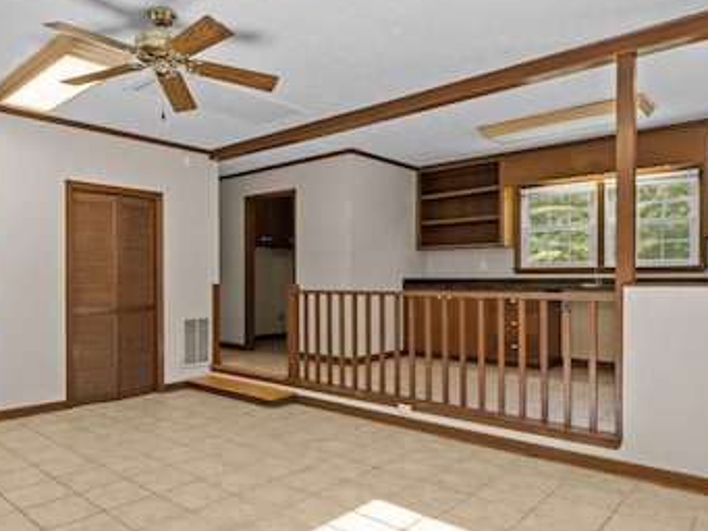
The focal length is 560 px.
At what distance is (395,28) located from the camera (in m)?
3.39

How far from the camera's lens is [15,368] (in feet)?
14.2

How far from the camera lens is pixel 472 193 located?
7.61m

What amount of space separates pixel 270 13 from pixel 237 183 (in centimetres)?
507

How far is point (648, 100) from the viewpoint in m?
4.93

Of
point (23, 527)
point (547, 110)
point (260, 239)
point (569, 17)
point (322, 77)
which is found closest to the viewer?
point (23, 527)

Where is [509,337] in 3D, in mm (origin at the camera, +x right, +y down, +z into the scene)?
(1798, 877, 7070)

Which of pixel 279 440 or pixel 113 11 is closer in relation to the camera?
pixel 113 11

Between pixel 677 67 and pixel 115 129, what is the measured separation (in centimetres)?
459

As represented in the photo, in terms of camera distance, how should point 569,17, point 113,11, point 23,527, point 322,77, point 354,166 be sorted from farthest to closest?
point 354,166 > point 322,77 > point 569,17 > point 113,11 > point 23,527

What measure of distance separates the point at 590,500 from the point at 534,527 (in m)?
0.54

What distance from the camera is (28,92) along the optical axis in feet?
11.8

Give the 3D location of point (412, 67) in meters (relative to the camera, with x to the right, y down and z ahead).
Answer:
(0.37, -1.38, 4.06)

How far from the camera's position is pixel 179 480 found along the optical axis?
310cm

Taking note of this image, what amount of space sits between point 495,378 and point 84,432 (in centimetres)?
427

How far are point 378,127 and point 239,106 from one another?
5.35ft

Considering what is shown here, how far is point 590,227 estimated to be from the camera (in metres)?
7.01

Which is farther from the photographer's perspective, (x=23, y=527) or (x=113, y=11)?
(x=113, y=11)

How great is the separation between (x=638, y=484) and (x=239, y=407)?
3.04 m

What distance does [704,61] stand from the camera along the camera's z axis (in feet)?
14.1

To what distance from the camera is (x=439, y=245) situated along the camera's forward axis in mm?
7958

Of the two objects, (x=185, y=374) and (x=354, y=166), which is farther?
(x=354, y=166)

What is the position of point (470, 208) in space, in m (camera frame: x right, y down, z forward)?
(1.47, -0.75, 7.82)
